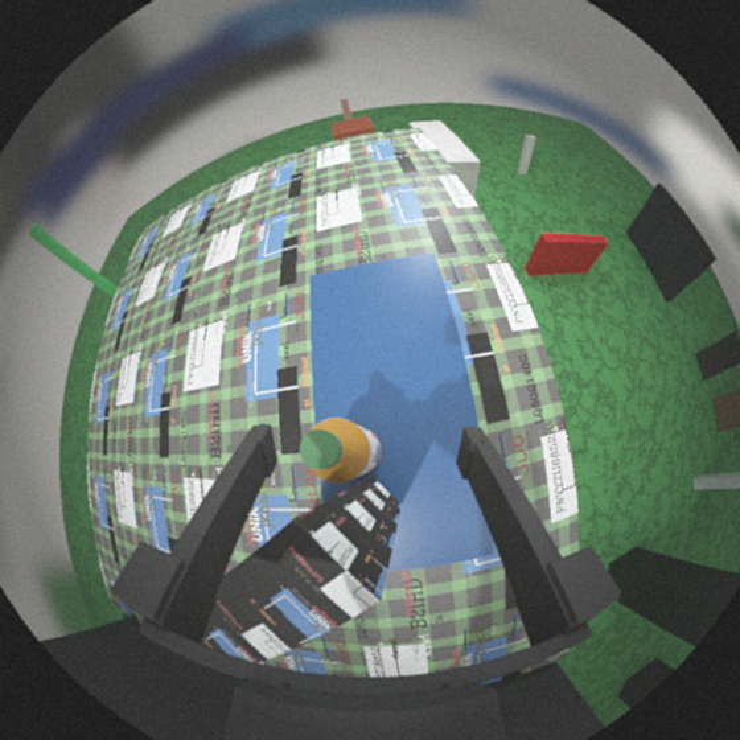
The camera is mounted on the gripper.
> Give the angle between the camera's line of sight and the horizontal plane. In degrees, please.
about 70°
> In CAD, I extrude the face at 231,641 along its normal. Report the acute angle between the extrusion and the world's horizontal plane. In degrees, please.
about 90°
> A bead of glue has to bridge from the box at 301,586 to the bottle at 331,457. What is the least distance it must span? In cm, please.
about 0.6 cm
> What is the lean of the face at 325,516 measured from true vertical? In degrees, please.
about 0°
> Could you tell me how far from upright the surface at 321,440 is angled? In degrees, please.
about 90°
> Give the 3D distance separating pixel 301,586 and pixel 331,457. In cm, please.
about 10.1 cm
